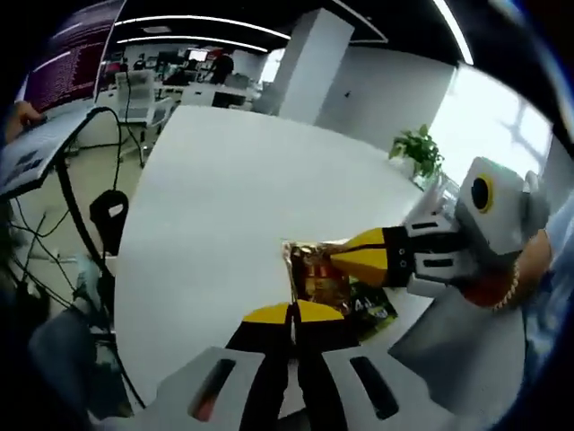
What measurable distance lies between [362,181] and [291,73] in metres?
2.712

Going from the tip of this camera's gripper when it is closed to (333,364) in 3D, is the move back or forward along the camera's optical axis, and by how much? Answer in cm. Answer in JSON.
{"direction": "back", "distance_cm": 7.7}

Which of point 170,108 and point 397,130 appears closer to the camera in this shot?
point 170,108

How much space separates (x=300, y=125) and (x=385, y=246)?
1.110 m

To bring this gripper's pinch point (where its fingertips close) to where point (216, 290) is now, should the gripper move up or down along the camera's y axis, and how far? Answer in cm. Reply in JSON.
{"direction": "down", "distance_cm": 3.0}

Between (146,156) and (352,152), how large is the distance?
1.941 metres

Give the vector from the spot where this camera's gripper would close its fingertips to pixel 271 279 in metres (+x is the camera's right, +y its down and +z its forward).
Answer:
(-0.020, 0.026, 0.092)

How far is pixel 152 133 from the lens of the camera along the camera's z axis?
5.276 ft

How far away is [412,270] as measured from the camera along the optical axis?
110 millimetres

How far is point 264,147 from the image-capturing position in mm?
550

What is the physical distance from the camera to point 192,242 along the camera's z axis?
0.215 metres

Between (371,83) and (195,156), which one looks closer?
(195,156)

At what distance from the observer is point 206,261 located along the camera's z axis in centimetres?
20.4

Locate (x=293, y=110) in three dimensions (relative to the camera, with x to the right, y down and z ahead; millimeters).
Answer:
(50, -1682, 2743)

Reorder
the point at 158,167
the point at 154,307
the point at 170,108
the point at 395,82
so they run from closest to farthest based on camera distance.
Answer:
the point at 154,307
the point at 158,167
the point at 170,108
the point at 395,82

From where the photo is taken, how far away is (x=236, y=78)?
9.136 feet

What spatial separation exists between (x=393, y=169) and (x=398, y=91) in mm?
2369

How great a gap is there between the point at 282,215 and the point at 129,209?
10.02 inches

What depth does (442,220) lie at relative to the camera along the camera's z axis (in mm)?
130

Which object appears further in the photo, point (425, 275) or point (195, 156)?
point (195, 156)

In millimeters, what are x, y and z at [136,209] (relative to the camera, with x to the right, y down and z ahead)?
(-230, -8, 215)

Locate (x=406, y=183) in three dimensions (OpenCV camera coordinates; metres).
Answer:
(0.652, -0.177, 0.914)

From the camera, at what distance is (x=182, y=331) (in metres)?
0.132

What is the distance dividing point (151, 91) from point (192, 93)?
73.5 centimetres

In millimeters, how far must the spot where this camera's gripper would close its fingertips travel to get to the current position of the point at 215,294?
99

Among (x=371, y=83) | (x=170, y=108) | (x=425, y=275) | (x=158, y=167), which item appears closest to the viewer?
(x=425, y=275)

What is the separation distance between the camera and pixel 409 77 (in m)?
2.008
